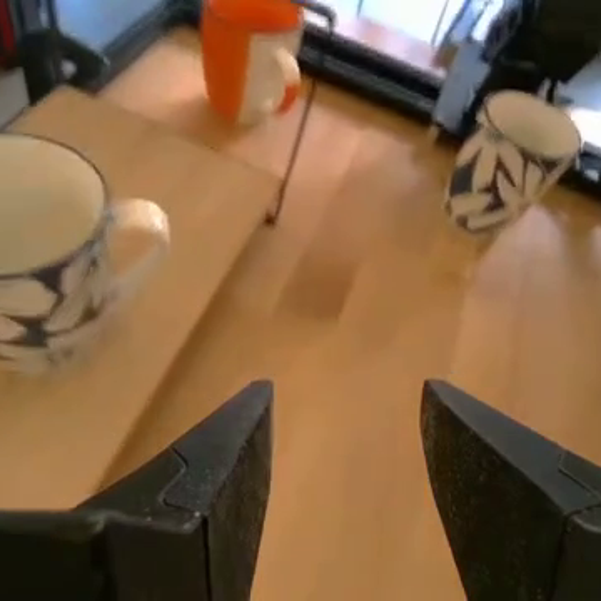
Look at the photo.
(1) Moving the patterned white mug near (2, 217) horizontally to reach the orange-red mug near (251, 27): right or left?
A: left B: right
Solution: B
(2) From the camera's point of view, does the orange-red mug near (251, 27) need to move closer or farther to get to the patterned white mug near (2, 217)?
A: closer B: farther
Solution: A
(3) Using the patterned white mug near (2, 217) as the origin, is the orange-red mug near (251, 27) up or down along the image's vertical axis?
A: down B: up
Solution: B
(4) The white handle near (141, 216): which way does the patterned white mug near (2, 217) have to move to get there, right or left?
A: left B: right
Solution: B
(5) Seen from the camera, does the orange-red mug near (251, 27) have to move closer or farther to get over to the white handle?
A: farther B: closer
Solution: B
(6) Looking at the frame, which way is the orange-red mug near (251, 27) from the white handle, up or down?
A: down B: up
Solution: B
